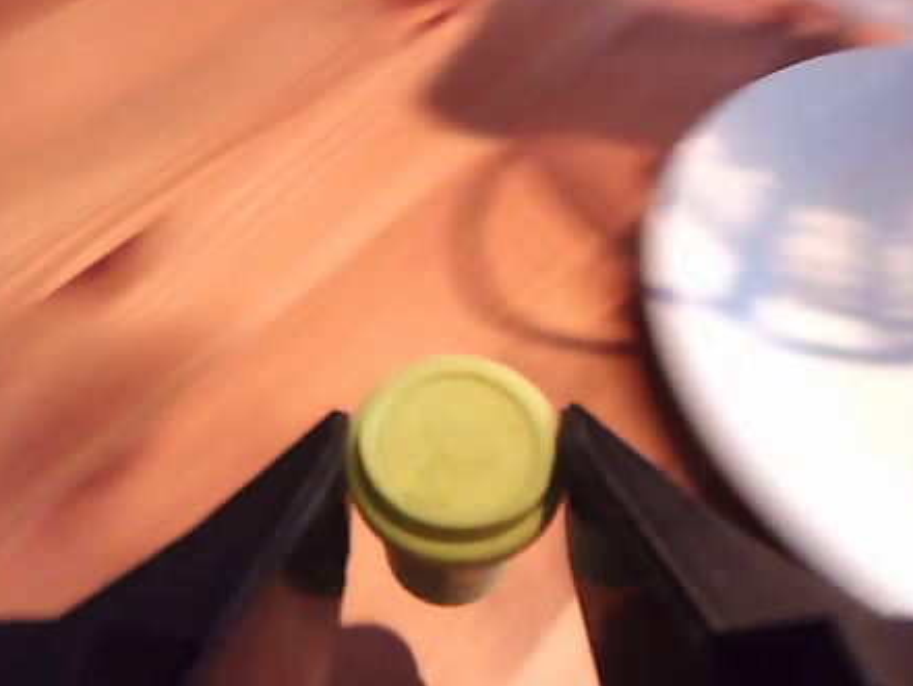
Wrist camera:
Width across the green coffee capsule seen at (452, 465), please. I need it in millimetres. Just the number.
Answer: 28
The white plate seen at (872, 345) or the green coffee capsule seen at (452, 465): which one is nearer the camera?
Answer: green coffee capsule
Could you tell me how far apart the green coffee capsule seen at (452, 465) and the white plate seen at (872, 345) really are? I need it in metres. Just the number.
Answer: 0.147
